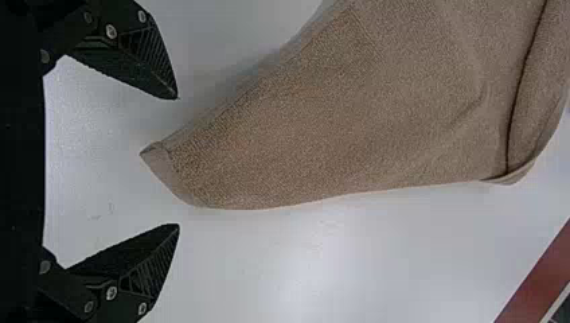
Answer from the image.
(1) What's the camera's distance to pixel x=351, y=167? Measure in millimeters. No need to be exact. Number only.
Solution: 255
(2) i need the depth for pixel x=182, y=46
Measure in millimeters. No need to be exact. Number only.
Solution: 202
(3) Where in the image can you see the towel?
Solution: x=303, y=135
